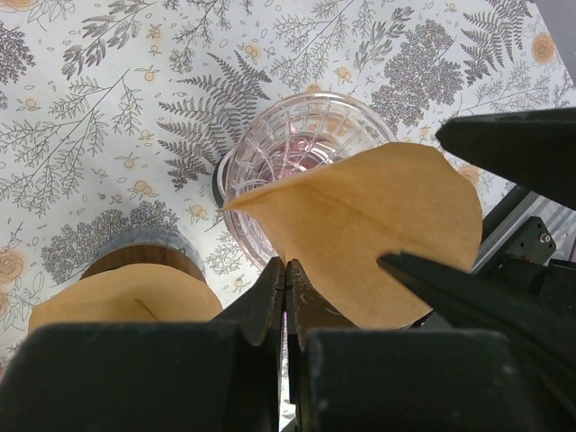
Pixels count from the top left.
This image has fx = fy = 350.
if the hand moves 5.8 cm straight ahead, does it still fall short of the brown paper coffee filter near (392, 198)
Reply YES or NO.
NO.
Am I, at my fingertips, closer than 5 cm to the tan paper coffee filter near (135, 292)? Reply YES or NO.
NO.
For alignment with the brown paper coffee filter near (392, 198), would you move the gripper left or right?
right
